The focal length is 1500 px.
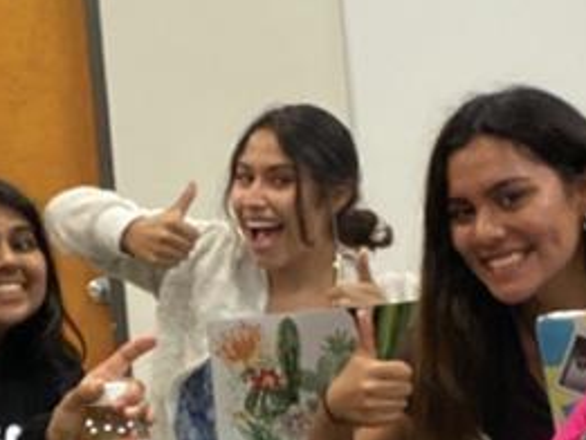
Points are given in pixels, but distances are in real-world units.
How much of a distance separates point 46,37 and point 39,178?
8cm

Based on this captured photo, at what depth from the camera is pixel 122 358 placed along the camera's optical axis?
33.5 inches

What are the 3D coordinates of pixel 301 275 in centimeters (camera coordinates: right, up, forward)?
(0, -3, 81)

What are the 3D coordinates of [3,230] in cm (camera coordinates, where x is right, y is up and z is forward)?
(-17, -1, 86)

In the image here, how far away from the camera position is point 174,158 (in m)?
0.80

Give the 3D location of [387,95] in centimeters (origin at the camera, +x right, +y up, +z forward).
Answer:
(5, 6, 77)

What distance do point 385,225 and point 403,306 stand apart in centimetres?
5

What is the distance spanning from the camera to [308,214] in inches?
30.9

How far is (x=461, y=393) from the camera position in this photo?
786 mm

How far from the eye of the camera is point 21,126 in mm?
840

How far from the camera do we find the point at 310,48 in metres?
0.78

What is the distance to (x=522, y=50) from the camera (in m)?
0.74

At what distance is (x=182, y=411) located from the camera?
0.85 m

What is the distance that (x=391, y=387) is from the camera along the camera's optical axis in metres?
0.81
